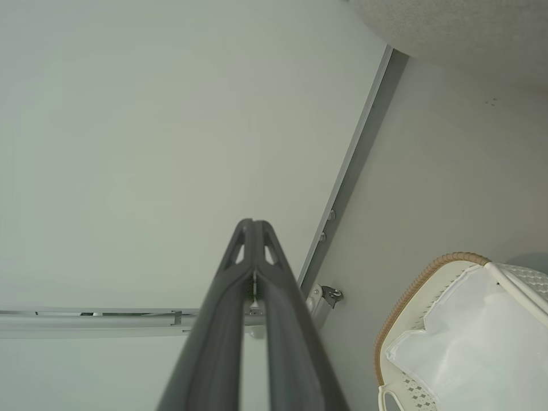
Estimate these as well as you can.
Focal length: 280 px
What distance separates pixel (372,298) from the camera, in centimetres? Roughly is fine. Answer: Maybe 74 cm.
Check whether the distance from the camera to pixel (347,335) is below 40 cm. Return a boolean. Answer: false
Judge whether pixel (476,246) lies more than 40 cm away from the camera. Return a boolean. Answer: true
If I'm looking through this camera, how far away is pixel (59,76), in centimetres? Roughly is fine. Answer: 51 cm, roughly.
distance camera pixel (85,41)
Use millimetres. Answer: Roughly 499 mm from the viewpoint.
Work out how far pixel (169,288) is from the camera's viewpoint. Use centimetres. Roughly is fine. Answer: That's 88 cm.
